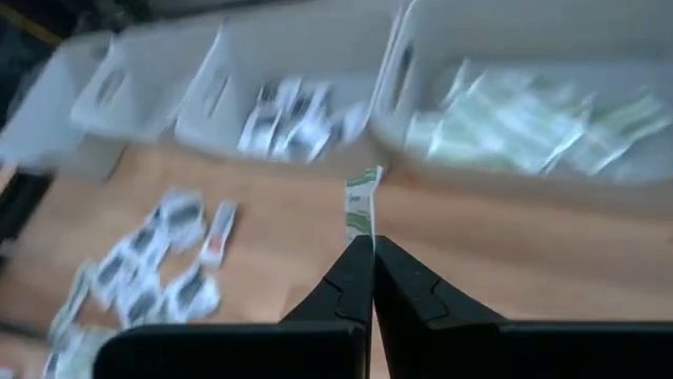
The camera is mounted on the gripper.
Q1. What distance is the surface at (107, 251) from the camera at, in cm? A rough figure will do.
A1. 40 centimetres

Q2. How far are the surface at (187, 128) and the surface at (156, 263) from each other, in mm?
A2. 151 millimetres

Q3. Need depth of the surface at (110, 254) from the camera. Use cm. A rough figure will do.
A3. 39 centimetres

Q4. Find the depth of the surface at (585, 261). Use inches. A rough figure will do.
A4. 9 inches

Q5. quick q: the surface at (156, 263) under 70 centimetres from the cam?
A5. yep

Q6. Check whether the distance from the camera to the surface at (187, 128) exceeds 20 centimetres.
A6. yep

